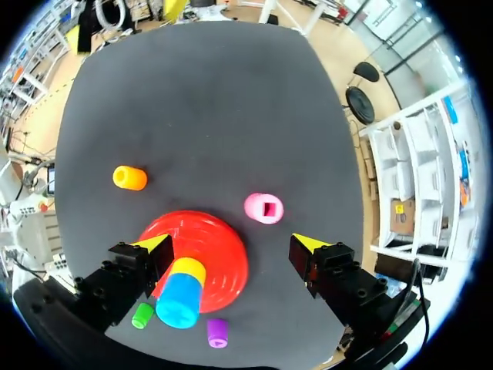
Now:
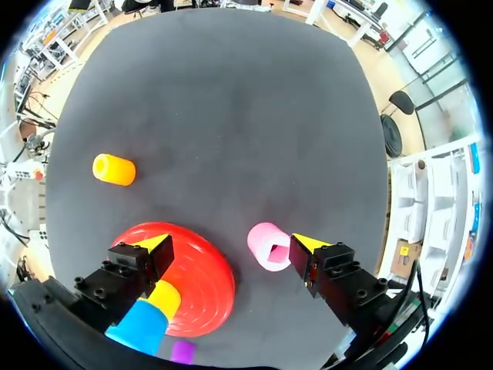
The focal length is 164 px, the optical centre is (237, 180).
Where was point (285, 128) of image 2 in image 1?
[256, 119]
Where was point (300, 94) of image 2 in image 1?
[263, 90]
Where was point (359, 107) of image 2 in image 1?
[316, 89]
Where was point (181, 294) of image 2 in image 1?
[204, 265]
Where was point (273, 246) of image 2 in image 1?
[265, 204]
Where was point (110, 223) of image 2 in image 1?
[130, 226]
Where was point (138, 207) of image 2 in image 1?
[153, 205]
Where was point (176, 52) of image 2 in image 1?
[154, 72]
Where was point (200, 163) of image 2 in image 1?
[197, 158]
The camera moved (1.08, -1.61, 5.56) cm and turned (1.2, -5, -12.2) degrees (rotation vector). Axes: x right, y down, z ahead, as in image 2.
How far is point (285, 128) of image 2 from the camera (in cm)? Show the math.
Match in image 1: (256, 119)
Lens distortion: small
Corrected for the turn = (256, 119) rotated by (-1.2, 5, 12.2) degrees = (283, 129)
Disparity in x = 283 - 285 = -2 px, too small to triangulate
Depth ≈ 19.2 cm
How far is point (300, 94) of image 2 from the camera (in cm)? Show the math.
Match in image 1: (263, 90)
Lens distortion: too large to triangulate
Depth ≈ 20.0 cm
